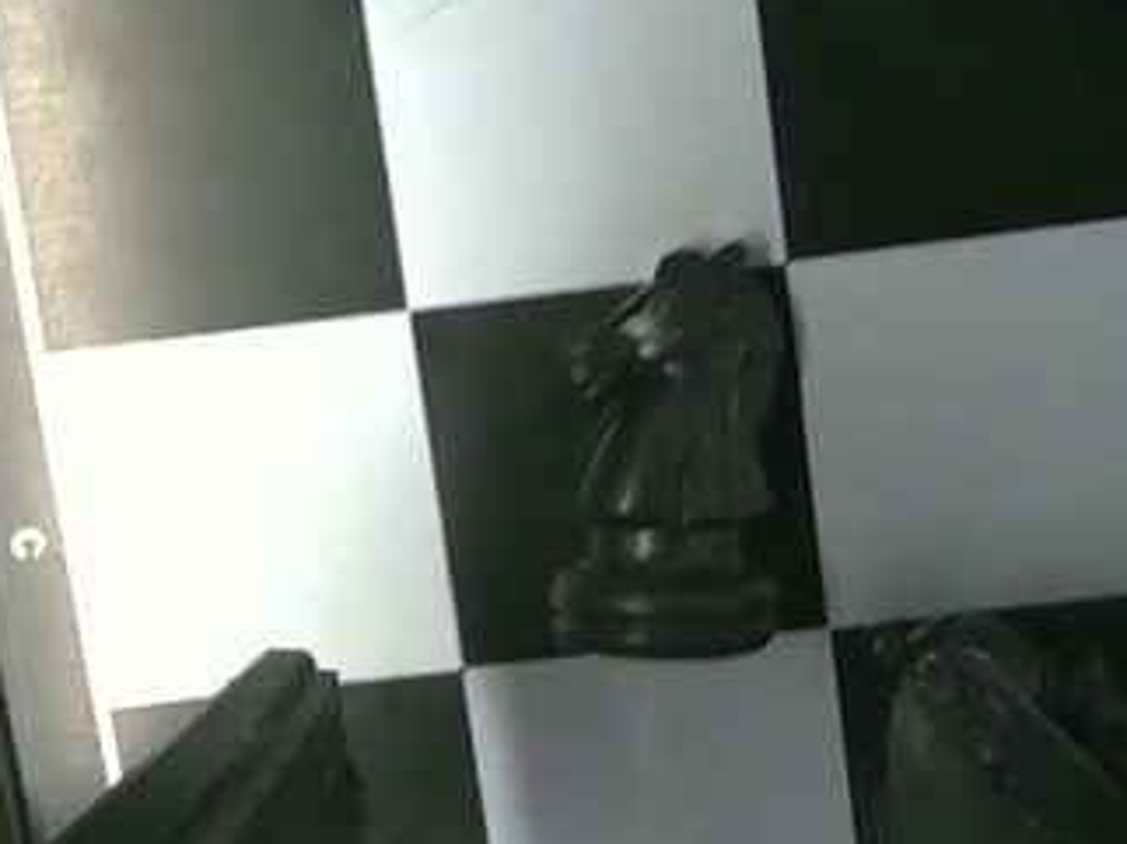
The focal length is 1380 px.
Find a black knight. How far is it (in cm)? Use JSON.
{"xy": [666, 450], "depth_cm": 10.5}
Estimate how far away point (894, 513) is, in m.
0.115
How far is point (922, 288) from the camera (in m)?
0.112
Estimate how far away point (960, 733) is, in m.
0.074
